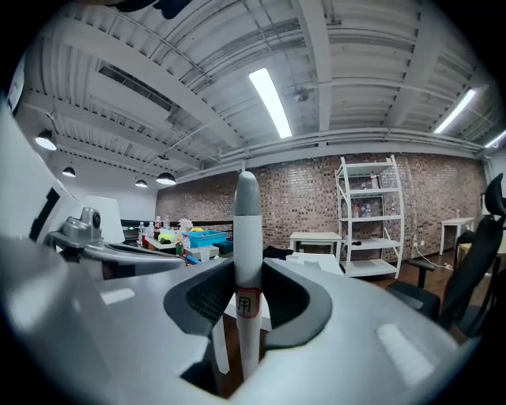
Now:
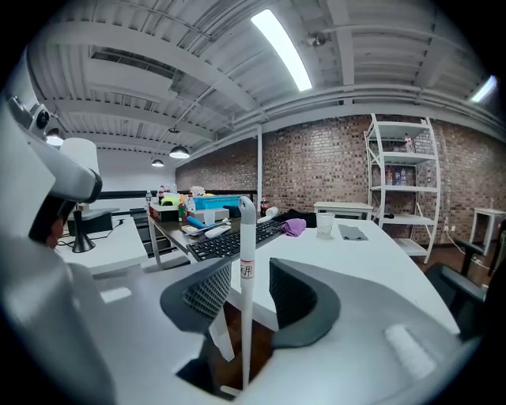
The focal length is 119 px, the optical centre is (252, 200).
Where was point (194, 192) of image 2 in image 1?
[183, 225]
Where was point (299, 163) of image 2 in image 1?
[277, 197]
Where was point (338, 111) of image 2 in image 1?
[313, 153]
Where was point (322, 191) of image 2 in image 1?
[298, 222]
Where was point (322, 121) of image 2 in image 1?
[299, 161]
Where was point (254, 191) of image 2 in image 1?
hidden
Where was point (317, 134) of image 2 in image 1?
[294, 172]
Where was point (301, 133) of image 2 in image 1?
[280, 171]
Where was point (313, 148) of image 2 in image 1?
[290, 185]
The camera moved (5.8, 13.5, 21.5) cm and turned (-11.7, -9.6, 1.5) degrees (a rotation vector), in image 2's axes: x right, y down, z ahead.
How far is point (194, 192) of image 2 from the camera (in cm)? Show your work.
Same point in image 1: (183, 225)
Lens distortion: too large to triangulate
Depth ≈ 133.9 cm
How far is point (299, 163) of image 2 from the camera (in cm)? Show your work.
Same point in image 1: (277, 197)
Lens distortion: small
Corrected for the turn = (277, 197) rotated by (11.7, 9.6, -1.5) degrees = (299, 170)
Shift in y = 170 - 163 = 7 px, too small to triangulate
Depth ≈ 216.9 cm
